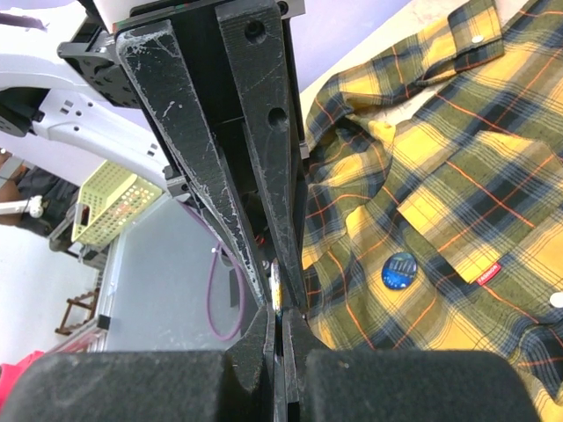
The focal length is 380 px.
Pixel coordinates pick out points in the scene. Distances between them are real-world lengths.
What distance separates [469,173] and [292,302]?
322 mm

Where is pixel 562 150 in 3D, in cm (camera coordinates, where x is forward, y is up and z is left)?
(35.5, 5.7, -26.6)

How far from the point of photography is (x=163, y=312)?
70.1 cm

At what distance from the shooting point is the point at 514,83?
0.415 meters

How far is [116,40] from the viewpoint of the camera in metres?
0.136

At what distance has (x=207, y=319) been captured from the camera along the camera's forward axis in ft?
1.980

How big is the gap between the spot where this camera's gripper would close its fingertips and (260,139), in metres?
0.067

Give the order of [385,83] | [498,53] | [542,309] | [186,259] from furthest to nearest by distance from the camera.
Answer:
[186,259] > [385,83] > [498,53] > [542,309]

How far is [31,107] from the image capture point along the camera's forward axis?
42.7 cm

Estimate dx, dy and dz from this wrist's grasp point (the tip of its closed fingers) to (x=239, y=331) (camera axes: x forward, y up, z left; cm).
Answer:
(39.4, -13.4, 5.9)

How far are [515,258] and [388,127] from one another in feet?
0.738

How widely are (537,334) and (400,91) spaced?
1.194 feet

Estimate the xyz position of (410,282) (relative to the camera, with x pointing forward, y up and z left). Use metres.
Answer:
(0.397, -0.075, -0.135)

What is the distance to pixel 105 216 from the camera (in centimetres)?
99.7

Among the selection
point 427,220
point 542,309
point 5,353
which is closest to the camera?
point 542,309

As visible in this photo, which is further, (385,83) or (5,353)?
(5,353)

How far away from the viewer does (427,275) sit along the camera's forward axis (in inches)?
15.06

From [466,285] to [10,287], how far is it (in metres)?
2.812

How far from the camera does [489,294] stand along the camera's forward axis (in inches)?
13.23

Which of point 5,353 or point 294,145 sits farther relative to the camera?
point 5,353

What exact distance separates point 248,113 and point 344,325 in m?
0.315

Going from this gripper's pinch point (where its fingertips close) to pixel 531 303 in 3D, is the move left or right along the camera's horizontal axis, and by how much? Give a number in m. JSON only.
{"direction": "right", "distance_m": 0.210}

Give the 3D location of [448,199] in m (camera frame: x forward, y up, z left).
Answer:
(0.402, 0.013, -0.177)

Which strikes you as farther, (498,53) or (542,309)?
(498,53)

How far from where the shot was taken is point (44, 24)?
0.315m

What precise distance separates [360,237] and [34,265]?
2.774 meters

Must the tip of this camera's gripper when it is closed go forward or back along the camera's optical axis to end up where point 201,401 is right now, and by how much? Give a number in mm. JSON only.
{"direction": "back", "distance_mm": 116}
